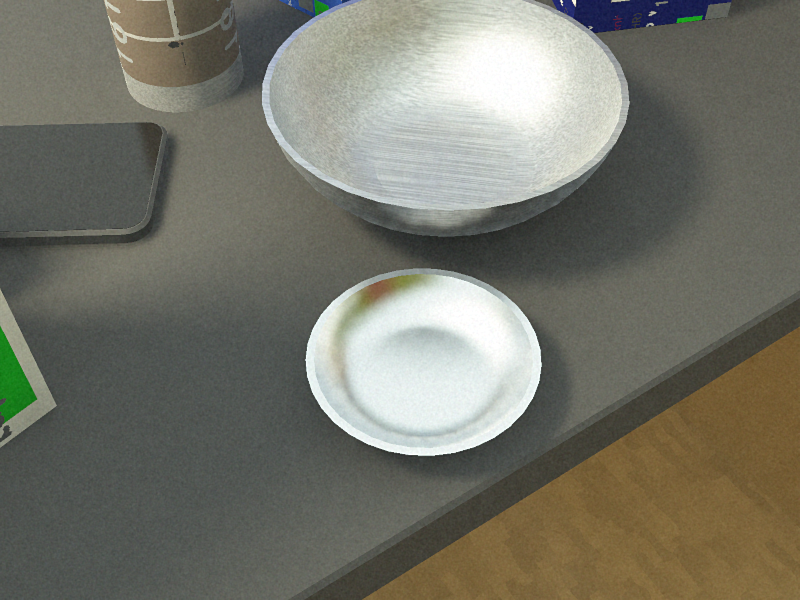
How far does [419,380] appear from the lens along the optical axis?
1.171ft

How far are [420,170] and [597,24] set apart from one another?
0.146 meters

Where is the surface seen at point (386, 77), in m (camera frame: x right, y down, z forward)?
(-0.006, -0.106, 0.460)

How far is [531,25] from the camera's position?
1.468 ft

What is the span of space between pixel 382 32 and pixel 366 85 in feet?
0.086

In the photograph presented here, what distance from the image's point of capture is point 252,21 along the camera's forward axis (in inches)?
20.46

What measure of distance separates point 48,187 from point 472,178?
18.7cm

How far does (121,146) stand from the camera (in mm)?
440

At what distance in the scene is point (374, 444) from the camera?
32.4 cm

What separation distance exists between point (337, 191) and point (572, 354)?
0.359 feet

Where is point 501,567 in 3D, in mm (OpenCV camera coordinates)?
(107, 281, 1012)

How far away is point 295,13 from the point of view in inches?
20.64

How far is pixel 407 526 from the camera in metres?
0.323

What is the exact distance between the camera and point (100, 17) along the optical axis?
1.717ft

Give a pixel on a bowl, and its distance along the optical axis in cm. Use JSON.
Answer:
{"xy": [445, 110], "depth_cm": 46.0}

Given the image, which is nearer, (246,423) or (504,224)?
(246,423)

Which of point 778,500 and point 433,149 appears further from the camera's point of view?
point 778,500
